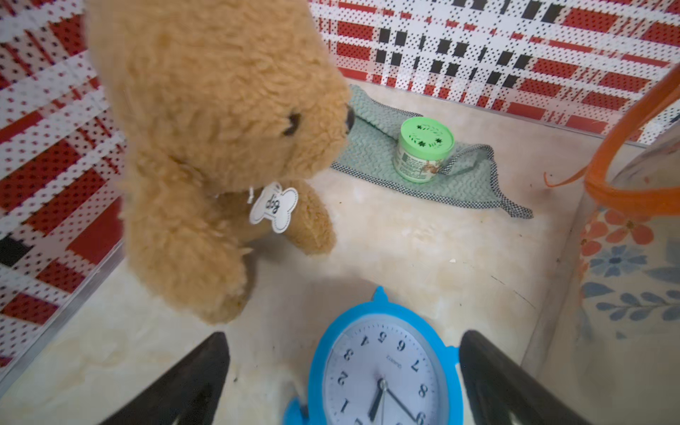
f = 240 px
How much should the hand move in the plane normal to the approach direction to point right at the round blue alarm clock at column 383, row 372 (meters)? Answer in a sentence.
To center the round blue alarm clock at column 383, row 372 on the tool axis, the gripper moves 0.030 m right and 0.096 m down.

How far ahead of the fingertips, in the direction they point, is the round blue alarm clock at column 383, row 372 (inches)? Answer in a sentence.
Counting only the direction the gripper points, the round blue alarm clock at column 383, row 372 is ahead of the jaw tips by 1.9 in.

